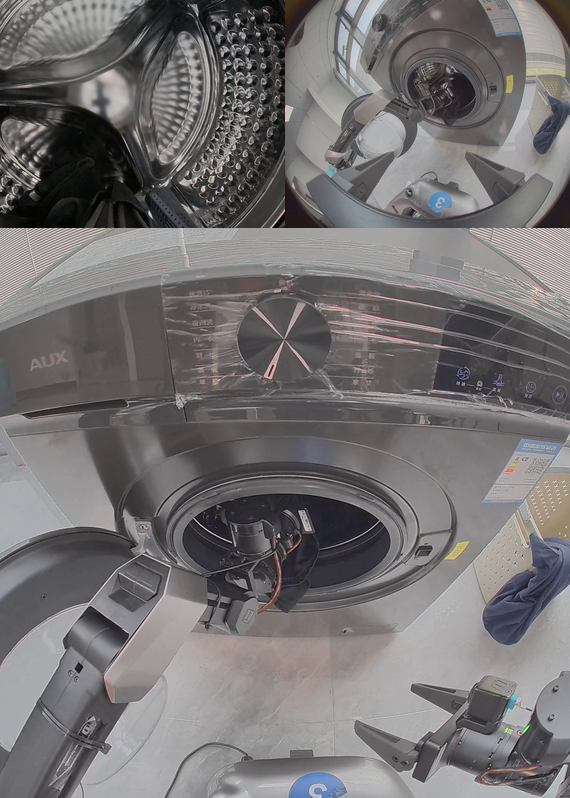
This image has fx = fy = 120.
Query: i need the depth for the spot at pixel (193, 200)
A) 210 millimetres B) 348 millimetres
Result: A
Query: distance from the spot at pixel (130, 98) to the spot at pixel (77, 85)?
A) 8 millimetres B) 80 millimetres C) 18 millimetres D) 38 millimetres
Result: B
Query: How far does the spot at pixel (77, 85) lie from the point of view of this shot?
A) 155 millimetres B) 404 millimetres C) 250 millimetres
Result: A
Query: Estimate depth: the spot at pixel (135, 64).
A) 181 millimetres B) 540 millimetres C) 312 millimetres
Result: A
